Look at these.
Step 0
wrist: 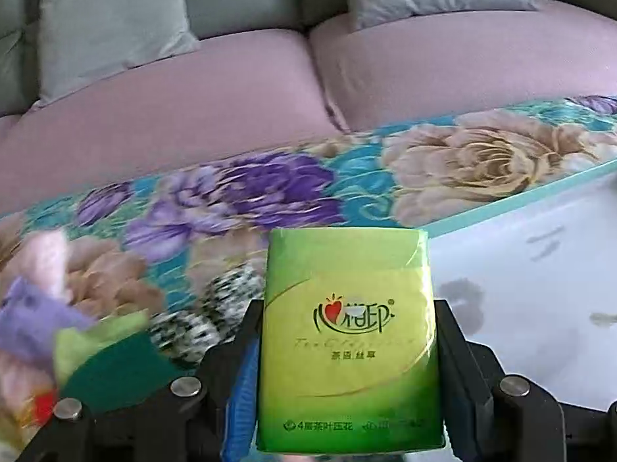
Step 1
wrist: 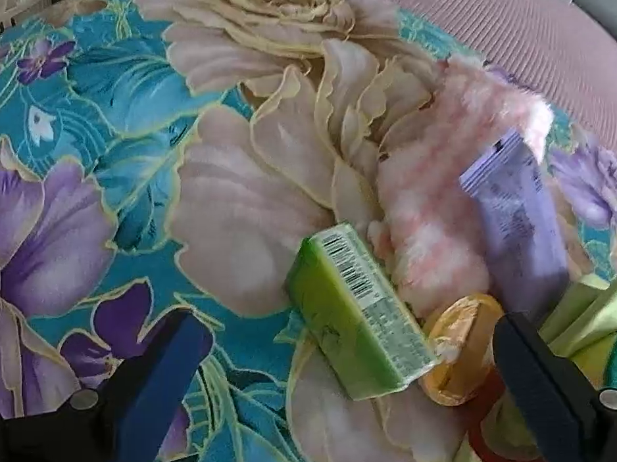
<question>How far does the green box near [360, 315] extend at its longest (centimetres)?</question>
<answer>6.4 cm</answer>
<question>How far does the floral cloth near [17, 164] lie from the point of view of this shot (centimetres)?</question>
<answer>16.1 cm</answer>
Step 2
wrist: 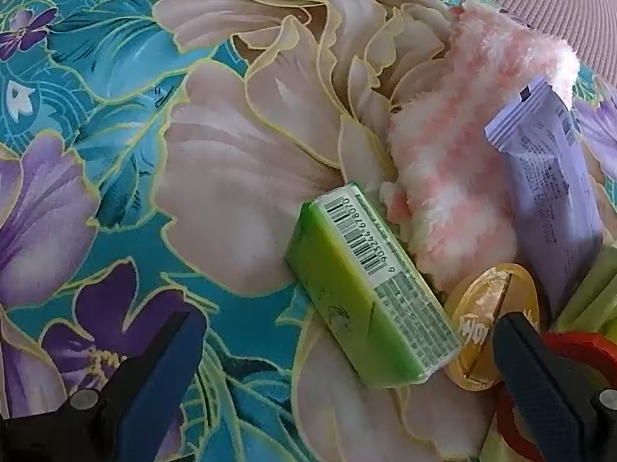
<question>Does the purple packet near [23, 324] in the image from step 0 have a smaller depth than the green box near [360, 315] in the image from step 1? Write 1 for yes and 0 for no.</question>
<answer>0</answer>
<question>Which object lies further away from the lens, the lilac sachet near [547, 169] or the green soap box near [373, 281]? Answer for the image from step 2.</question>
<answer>the lilac sachet</answer>
